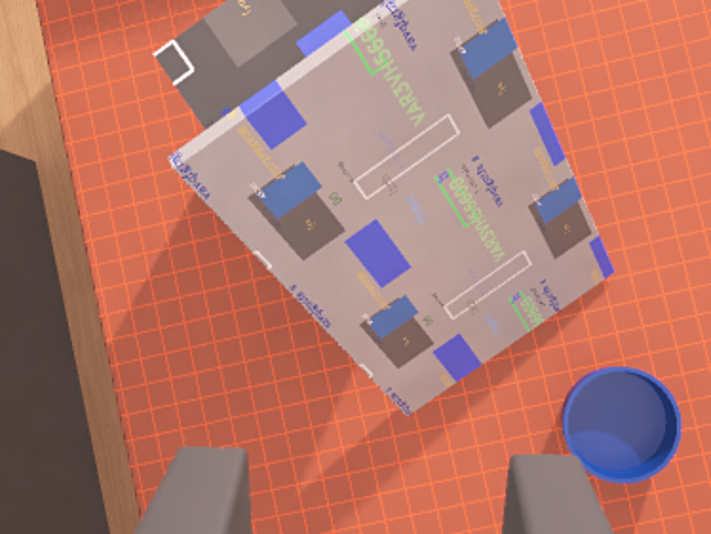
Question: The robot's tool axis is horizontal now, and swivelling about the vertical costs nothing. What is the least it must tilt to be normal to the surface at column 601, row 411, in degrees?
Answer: 90

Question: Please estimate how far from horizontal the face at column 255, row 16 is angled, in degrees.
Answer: 0

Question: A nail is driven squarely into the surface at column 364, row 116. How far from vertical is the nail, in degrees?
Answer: 50

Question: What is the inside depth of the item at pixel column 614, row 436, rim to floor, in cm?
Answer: 1.9

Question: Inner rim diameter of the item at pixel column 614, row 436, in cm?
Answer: 5.7

